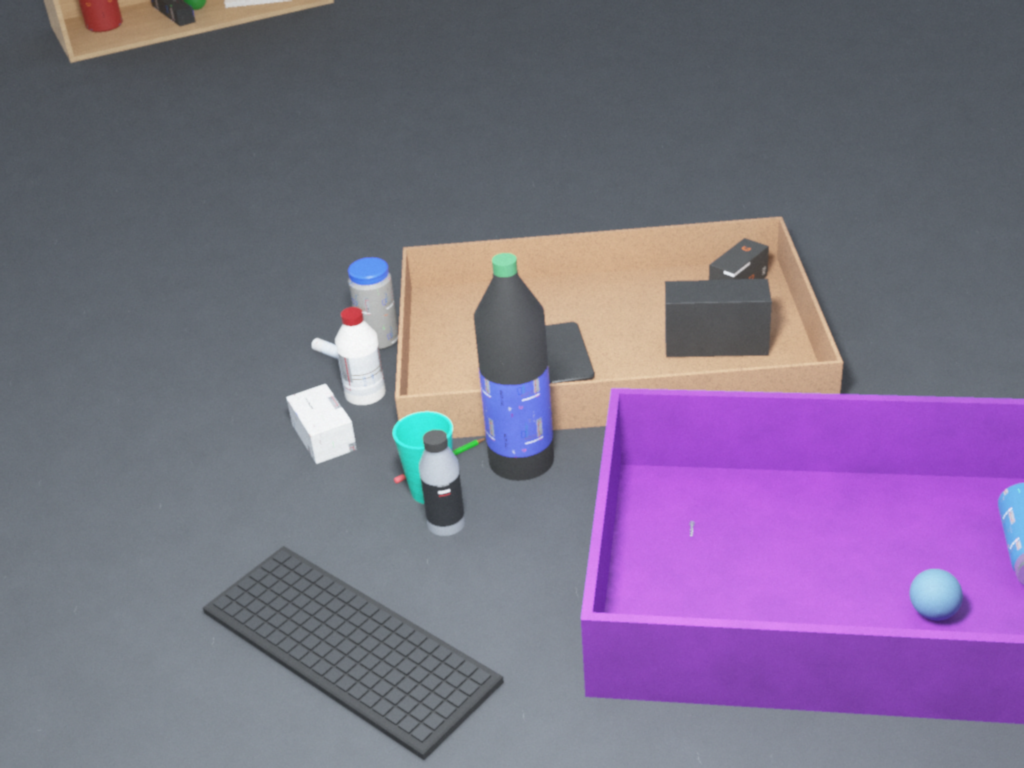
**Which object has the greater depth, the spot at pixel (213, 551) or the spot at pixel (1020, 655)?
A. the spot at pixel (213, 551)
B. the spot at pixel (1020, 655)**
A

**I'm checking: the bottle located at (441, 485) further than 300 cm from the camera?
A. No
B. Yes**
A

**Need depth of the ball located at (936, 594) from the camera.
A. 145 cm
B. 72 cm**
A

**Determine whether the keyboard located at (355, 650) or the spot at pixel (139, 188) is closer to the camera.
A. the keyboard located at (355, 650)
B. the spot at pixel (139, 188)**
A

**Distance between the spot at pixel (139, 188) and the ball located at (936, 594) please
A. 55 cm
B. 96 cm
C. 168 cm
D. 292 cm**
C

